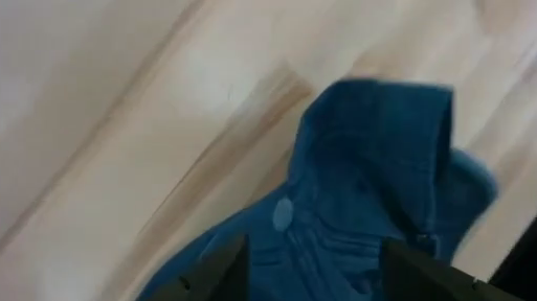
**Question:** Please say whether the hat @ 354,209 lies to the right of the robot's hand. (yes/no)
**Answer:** Yes

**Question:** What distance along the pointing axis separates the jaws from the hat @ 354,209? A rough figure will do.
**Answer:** 9 centimeters ahead.

